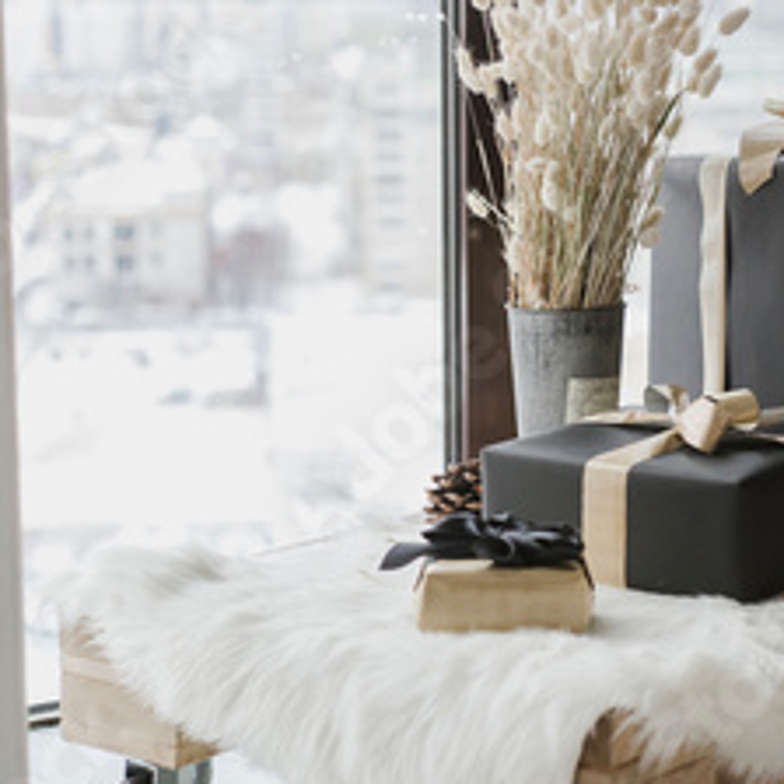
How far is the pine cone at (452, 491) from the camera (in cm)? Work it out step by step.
Opposite edges: (477, 459), (429, 523)
Real size ≈ 9.1 cm
Size in the image = √((477 - 429)² + (523 - 459)²) = 80 px
Focal length ≈ 2060 px
Depth = focal length · real size / size in the image = 2060 · 9.1 / 80 = 234.3 cm
